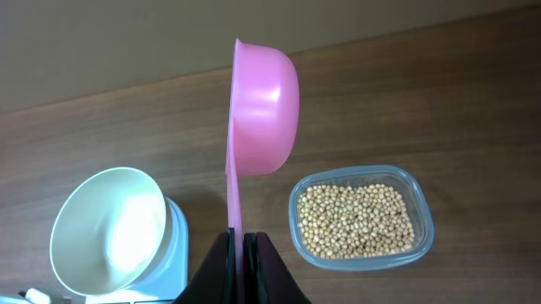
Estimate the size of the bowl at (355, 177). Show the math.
Actual size ~ 15.8 cm
Edges: (290, 227), (428, 210)
Apparent size = sqrt((428 - 290)**2 + (227 - 210)**2) = 139 px
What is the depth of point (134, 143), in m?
0.585
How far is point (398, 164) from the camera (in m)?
0.452
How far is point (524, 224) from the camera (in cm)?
37.9
